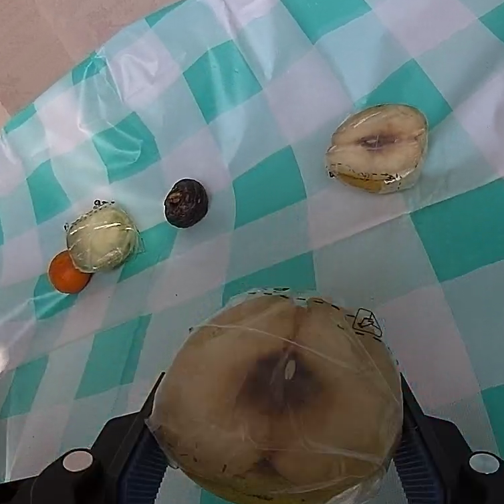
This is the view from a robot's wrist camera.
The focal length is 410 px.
Prompt: With an aperture of 8 cm, is the gripper wide enough for the dark fruit at (x=187, y=199)?
a. Yes
b. No
Response: a. Yes

Prompt: For the dark fruit at (x=187, y=199) to end up at the small orange at (x=65, y=278), does it shift right or left?
a. right
b. left
Response: b. left

Prompt: Direction in the image for moving the small orange at (x=65, y=278) to the dark fruit at (x=187, y=199)? Pick up or down.
a. up
b. down
Response: a. up

